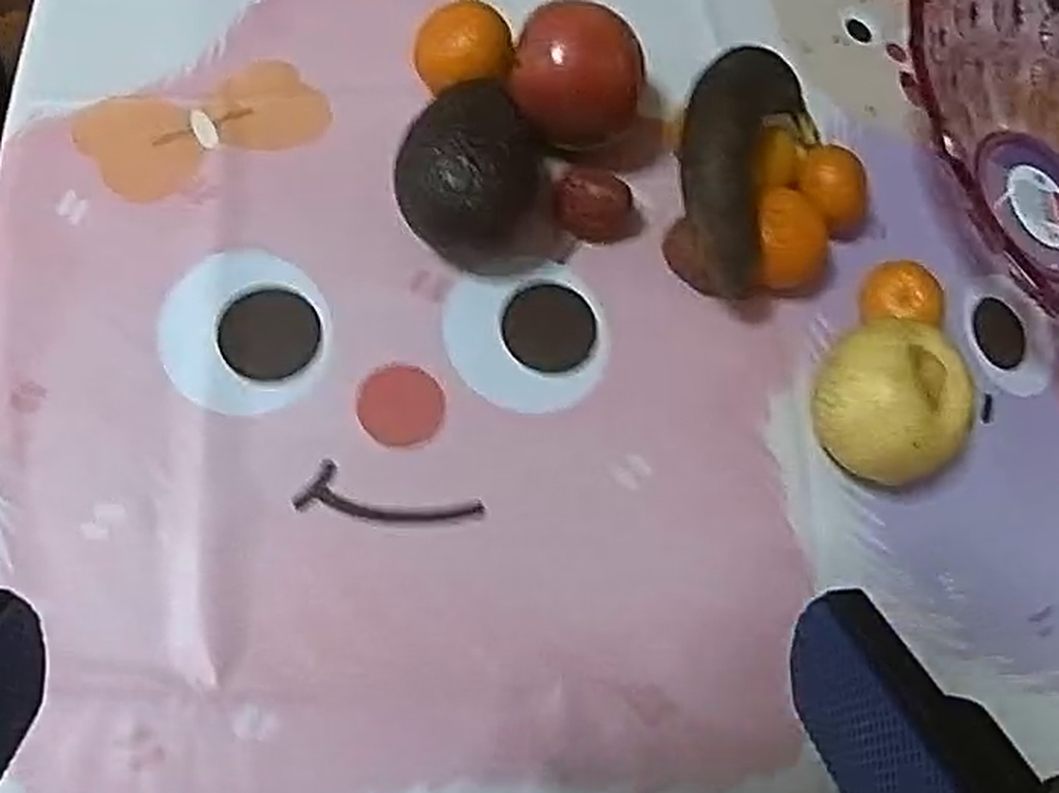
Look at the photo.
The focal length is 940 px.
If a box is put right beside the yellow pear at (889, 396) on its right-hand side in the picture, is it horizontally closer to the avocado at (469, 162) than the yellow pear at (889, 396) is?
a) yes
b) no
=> b) no
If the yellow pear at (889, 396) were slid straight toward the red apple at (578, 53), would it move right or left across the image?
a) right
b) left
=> b) left
